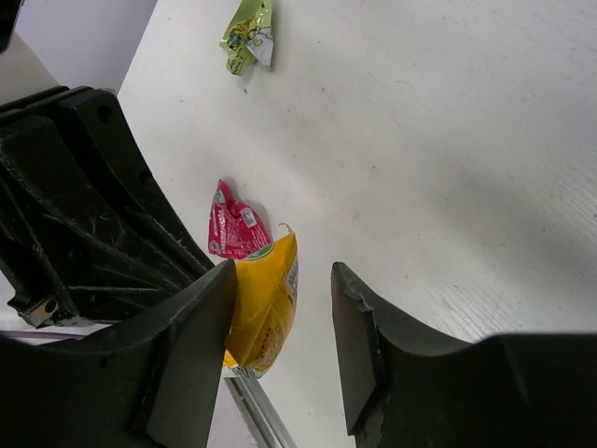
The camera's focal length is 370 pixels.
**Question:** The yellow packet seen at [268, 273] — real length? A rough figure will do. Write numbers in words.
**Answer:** Five centimetres

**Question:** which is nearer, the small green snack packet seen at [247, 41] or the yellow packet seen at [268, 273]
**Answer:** The yellow packet

